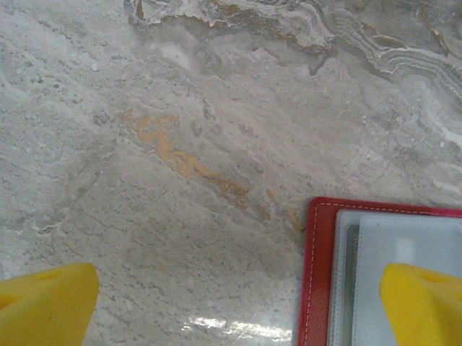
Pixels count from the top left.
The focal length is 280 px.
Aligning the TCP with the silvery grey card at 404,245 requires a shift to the right.
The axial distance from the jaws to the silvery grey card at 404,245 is 1.6 inches.
